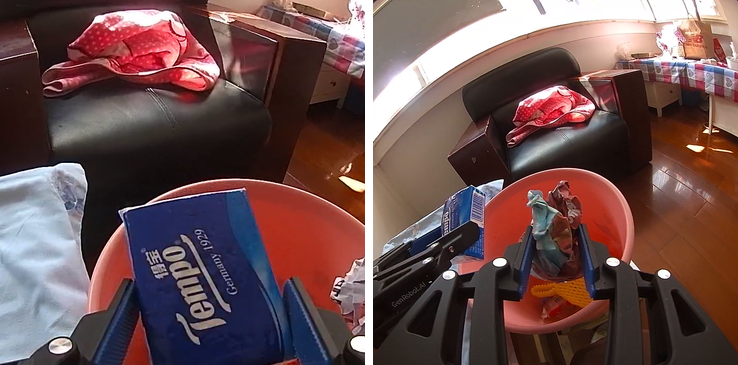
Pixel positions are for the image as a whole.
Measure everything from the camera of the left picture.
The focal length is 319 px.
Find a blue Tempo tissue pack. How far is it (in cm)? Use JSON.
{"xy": [203, 288], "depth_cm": 11.0}
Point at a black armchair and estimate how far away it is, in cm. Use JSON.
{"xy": [134, 102], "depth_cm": 69.4}
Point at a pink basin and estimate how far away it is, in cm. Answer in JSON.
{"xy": [311, 216], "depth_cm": 26.8}
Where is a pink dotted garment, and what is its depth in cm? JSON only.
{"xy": [134, 53], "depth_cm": 77.1}
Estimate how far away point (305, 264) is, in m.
0.295
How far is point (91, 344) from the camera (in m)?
0.079
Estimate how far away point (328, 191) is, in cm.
115.5
